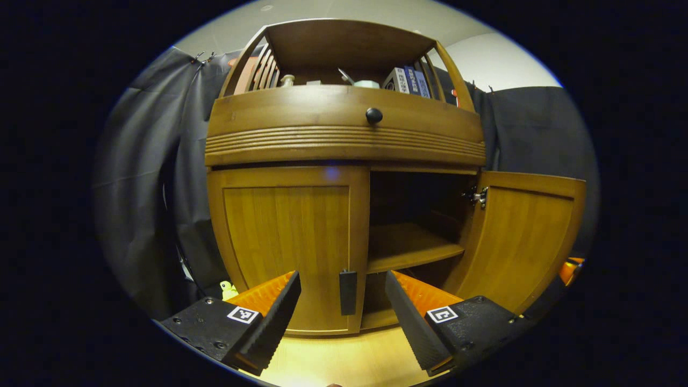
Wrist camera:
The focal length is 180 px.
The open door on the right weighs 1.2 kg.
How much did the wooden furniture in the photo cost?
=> Can't tell from the photo.
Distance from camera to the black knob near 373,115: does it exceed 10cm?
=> Yes.
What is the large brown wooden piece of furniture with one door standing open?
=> It is a wooden cabinet.
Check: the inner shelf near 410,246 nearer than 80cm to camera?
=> Yes.
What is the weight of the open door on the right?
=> The open door on the right weighs 1.2 kg.
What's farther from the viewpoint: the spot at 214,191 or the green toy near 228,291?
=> green toy near 228,291
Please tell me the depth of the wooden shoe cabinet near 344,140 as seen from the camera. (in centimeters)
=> 22.3
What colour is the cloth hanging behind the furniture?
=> Black or dark grey.
